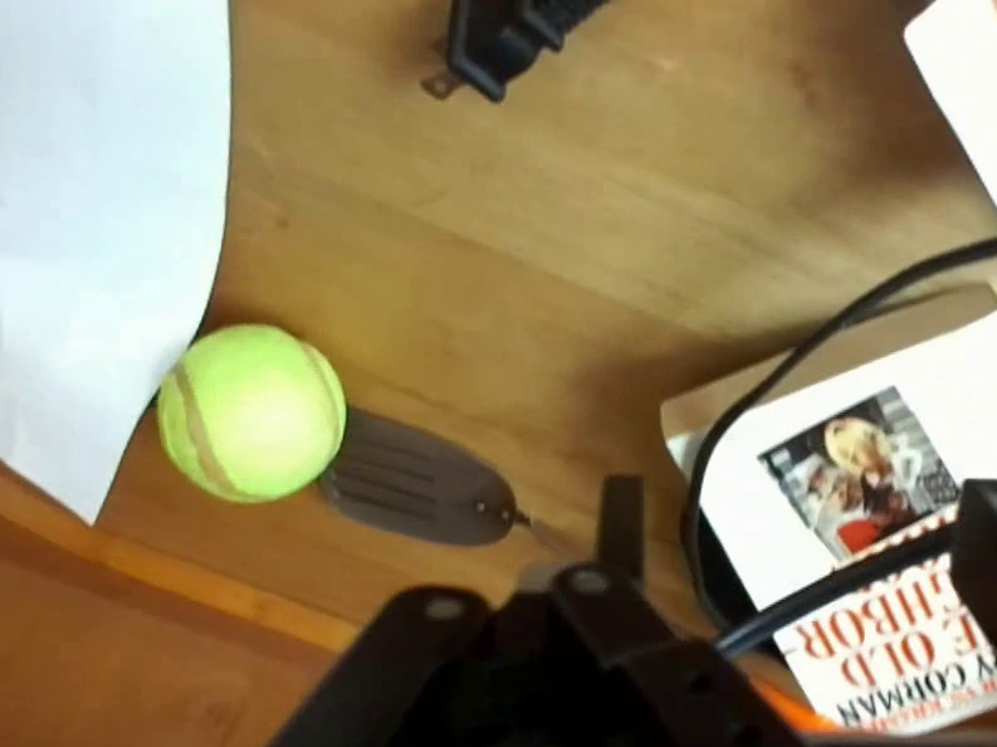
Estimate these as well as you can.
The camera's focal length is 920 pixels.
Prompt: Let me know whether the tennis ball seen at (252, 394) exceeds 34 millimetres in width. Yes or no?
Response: yes

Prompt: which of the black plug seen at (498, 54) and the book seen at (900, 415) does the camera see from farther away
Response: the book

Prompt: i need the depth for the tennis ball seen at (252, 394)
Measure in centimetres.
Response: 30.5 centimetres

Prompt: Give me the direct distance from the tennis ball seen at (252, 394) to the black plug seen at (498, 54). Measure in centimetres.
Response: 14.4 centimetres

